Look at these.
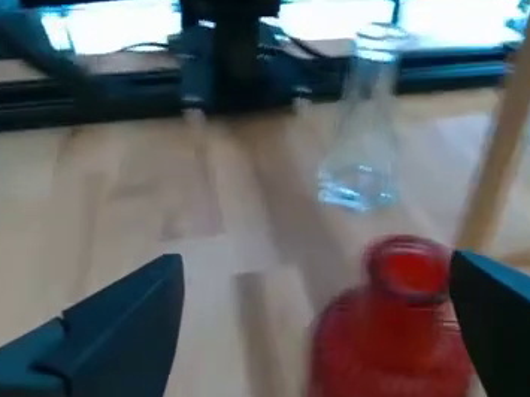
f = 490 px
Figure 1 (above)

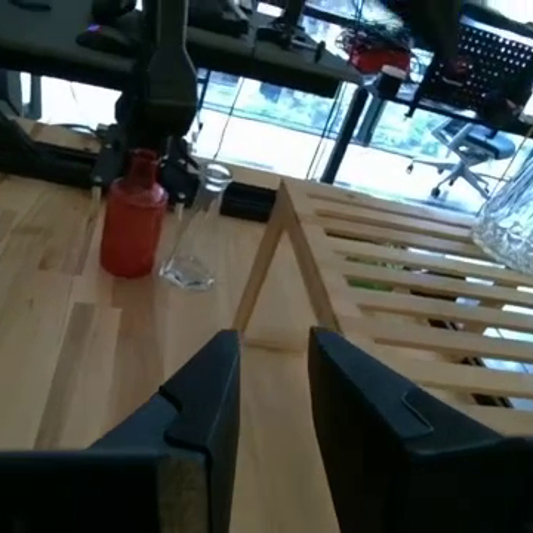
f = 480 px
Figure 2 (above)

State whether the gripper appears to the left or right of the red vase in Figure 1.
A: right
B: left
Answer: B
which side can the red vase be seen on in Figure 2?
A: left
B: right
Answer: A
